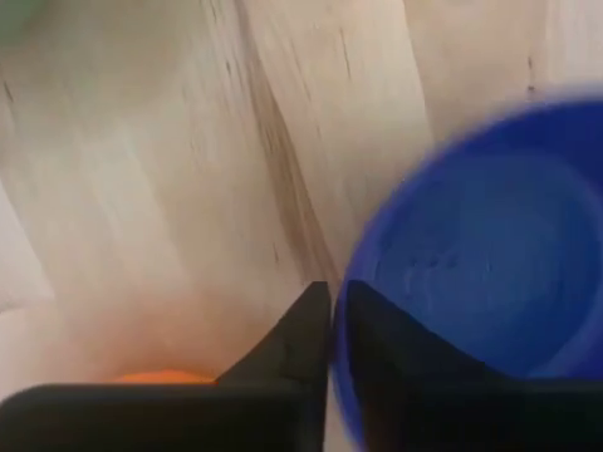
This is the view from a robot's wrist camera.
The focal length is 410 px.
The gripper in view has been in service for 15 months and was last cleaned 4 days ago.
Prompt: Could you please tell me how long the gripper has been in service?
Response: The gripper has been in service for 15 months.

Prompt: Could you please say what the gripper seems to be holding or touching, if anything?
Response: The gripper's fingers are at the rim of a blue bowl and seem to be holding or touching it.

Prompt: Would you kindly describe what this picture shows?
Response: A black gripper is at the rim of a blue bowl above a light wooden surface, with part of an orange object at the bottom left and a bit of something green at the top left.

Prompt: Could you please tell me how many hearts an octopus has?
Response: Three hearts

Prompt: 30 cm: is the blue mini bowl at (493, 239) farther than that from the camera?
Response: No.

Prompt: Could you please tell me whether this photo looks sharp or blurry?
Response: The photo looks rather blurry and soft.

